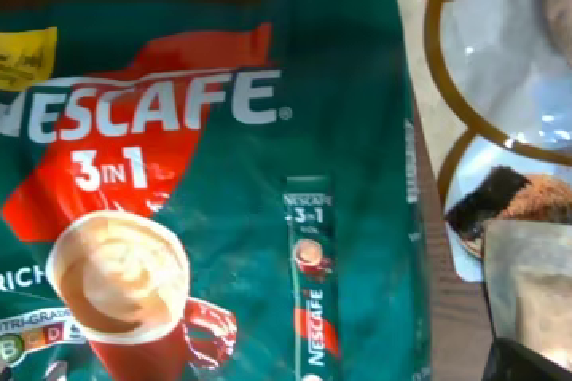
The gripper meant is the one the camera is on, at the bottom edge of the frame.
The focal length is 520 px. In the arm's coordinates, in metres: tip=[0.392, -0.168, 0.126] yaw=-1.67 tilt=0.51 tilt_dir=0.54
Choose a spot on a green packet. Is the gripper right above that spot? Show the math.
Green packet: pixel (174, 158)
Where the gripper would land: (302, 281)
Error right in the image ≈ -0.044 m
Error up in the image ≈ 0.038 m
Image right, in the arm's axes = (cos(yaw), sin(yaw)) = (cos(-1.67), sin(-1.67)) = (-0.099, -0.995)
Image up, in the arm's axes = (-sin(yaw), cos(yaw)) = (0.995, -0.099)
Move = error right × image right + error up × image up = -0.044 × (-0.099, -0.995) + 0.038 × (0.995, -0.099) = (0.042, 0.040) m
Target = tip + move = (0.392, -0.168) + (0.042, 0.040) = (0.434, -0.128) m
Length of the move = √(0.042² + 0.040²) = 0.058 m
Lined up (within 0.02 m)? 0.058 ≥ 0.02, so no
